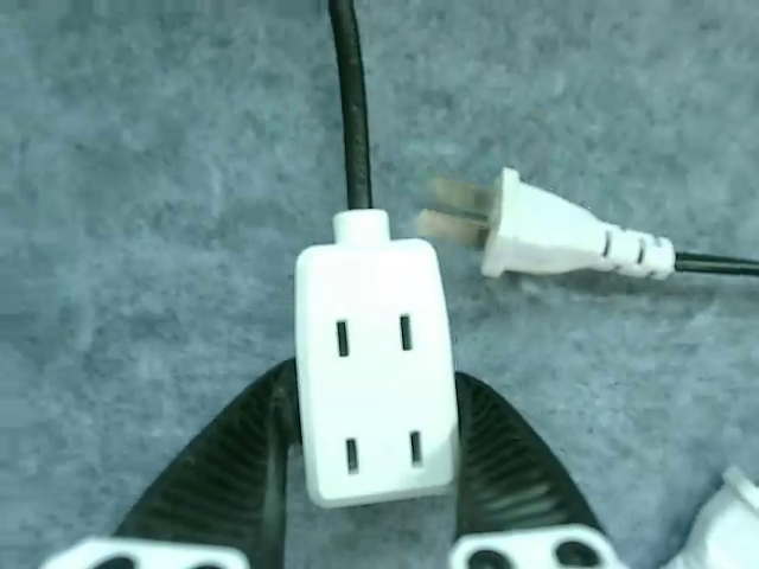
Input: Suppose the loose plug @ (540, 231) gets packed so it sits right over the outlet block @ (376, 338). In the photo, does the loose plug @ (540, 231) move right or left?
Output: left
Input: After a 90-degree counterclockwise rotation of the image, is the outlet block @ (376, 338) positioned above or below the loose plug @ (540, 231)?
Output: below
